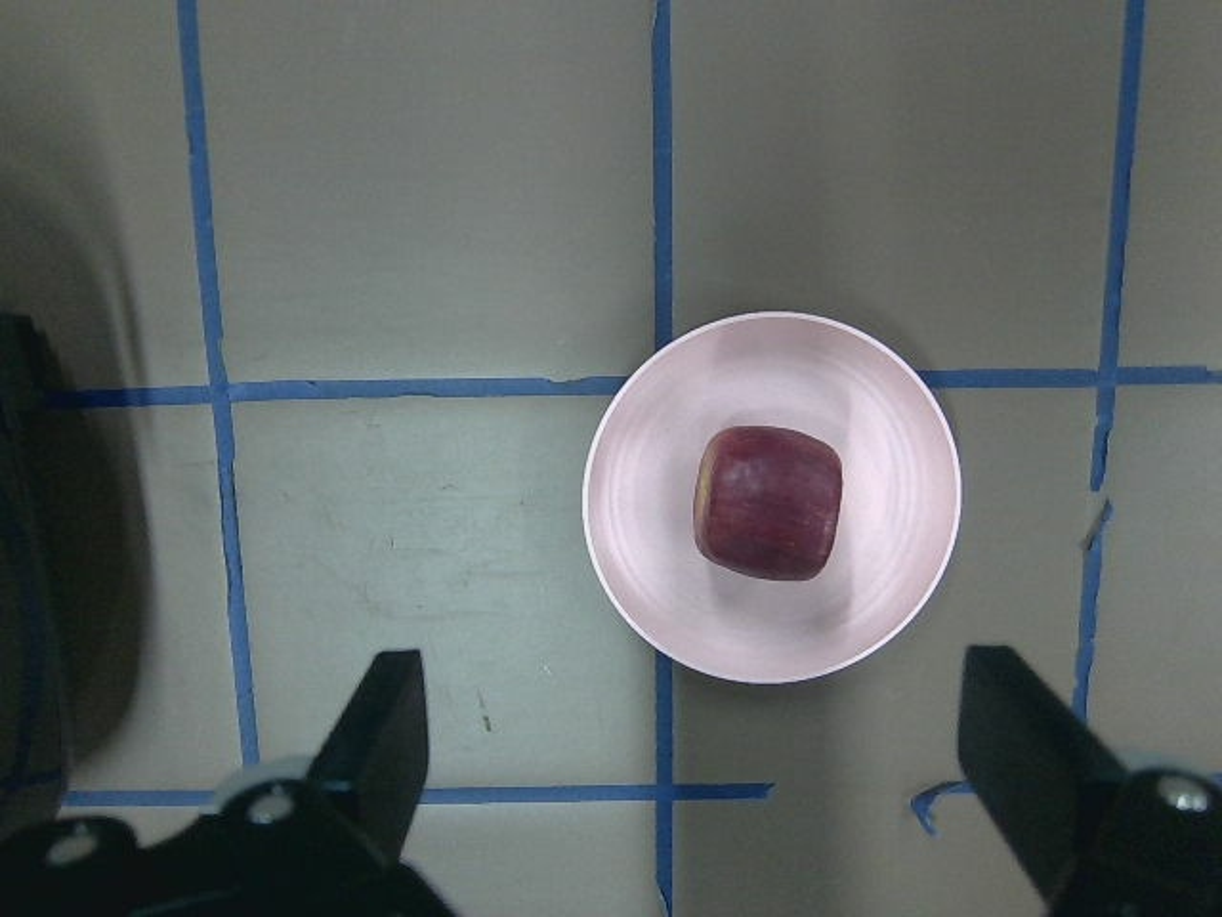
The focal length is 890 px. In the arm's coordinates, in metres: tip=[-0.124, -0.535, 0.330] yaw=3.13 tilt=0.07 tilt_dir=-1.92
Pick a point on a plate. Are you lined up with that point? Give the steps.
Plate: pixel (795, 371)
Spot straight below the gripper: (647, 445)
Offset right in the image ≈ 0.079 m
Offset up in the image ≈ 0.038 m
Image right, in the arm's axes = (cos(yaw), sin(yaw)) = (cos(3.13), sin(3.13)) = (-1.000, 0.012)
Image up, in the arm's axes = (-sin(yaw), cos(yaw)) = (-0.012, -1.000)
Move = offset right · image right + offset up · image up = 0.079 · (-1.000, 0.012) + 0.038 · (-0.012, -1.000) = (-0.079, -0.037) m
Goal = tip + move = (-0.124, -0.535) + (-0.079, -0.037) = (-0.203, -0.572) m
Distance to move = √((-0.079)² + (-0.037)²) = 0.087 m
Lined up (within 0.02 m)? 0.087 ≥ 0.02, so no
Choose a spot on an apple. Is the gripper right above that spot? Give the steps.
Apple: pixel (770, 482)
Spot straight below the gripper: (647, 445)
Offset right in the image ≈ 0.055 m
Offset up in the image ≈ -0.009 m
Image right, in the arm's axes = (cos(yaw), sin(yaw)) = (cos(3.13), sin(3.13)) = (-1.000, 0.012)
Image up, in the arm's axes = (-sin(yaw), cos(yaw)) = (-0.012, -1.000)
Move = offset right · image right + offset up · image up = 0.055 · (-1.000, 0.012) + (-0.009) · (-0.012, -1.000) = (-0.055, 0.010) m
Goal = tip + move = (-0.124, -0.535) + (-0.055, 0.010) = (-0.179, -0.525) m
Distance to move = √((-0.055)² + 0.010²) = 0.056 m
Lined up (within 0.02 m)? 0.056 ≥ 0.02, so no
